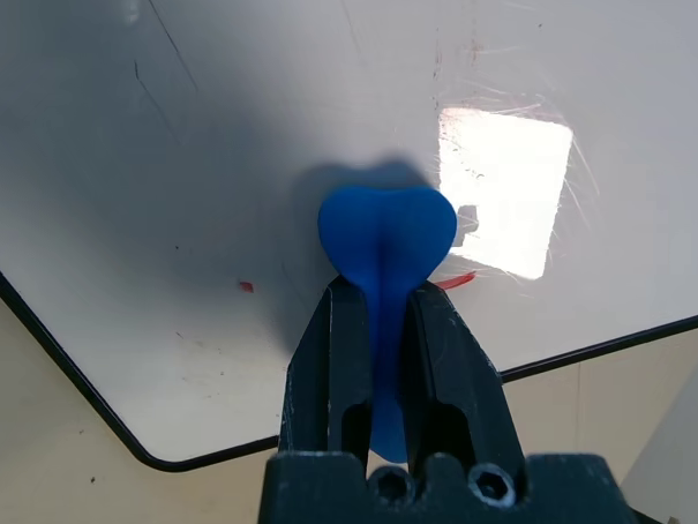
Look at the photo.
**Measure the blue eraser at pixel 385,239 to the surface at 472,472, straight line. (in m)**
Around 0.06 metres.

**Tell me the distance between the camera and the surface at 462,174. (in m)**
Around 0.13 metres.

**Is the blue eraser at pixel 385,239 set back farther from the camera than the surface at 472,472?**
Yes.

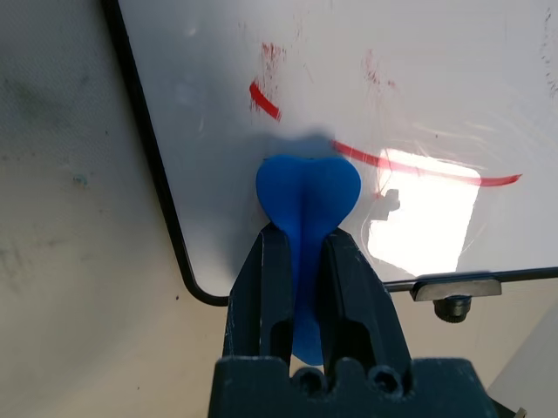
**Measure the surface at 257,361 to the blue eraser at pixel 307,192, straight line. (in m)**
Around 0.06 metres.

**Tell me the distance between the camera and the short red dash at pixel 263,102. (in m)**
Around 0.12 metres.

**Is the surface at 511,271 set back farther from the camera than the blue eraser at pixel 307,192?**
Yes.

